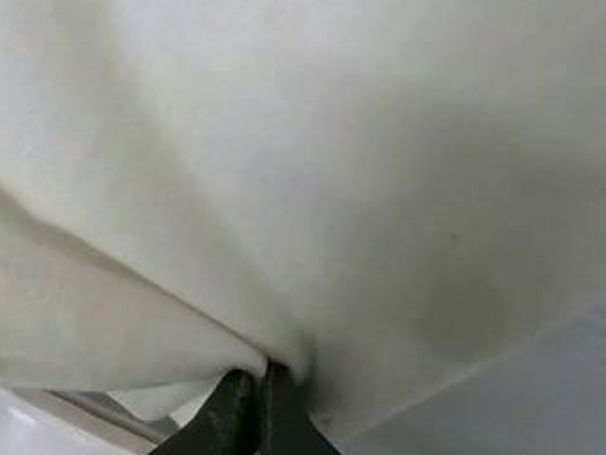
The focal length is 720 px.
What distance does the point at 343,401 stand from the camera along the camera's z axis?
14.1cm

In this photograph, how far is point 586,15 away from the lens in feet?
0.31

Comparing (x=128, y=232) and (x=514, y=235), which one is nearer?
(x=514, y=235)

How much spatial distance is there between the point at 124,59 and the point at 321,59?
0.03m

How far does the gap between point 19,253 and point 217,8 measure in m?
0.07

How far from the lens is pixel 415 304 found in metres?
0.12

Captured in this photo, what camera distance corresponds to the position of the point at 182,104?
121 mm

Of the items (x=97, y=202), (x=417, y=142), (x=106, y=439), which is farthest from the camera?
(x=106, y=439)

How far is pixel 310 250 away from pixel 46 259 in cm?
5.4

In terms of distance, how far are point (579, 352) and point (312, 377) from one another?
2.02 inches

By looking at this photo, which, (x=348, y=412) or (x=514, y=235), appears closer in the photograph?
(x=514, y=235)

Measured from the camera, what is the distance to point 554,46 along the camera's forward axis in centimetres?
9.8

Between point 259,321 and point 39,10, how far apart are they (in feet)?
0.22

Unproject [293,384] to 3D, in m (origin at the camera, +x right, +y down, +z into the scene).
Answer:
(-0.002, 0.029, 0.129)

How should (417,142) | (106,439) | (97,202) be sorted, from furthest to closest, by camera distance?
(106,439) → (97,202) → (417,142)

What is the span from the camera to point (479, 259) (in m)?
0.12

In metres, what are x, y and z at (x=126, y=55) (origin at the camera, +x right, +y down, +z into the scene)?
(-0.029, -0.028, 0.119)

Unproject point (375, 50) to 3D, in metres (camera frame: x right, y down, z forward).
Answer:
(0.010, -0.025, 0.105)

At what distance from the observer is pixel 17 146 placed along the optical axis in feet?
0.42

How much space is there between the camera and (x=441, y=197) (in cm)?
11.3

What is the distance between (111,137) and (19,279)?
39 millimetres

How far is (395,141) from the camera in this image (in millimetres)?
111

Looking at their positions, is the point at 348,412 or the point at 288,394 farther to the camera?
the point at 348,412
